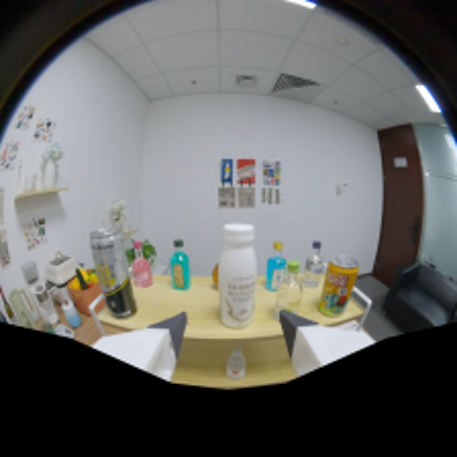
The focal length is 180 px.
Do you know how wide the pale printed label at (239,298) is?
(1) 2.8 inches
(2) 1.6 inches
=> 2
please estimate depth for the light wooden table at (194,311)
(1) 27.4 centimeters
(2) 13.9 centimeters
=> 1
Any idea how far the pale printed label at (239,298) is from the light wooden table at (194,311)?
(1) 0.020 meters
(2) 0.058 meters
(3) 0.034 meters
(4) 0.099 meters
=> 4
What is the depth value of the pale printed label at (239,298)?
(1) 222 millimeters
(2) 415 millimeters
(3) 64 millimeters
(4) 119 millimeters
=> 1
